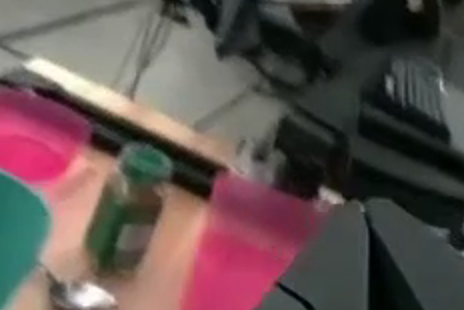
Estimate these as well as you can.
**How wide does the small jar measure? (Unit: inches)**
2.0

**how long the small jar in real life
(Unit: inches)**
4.5

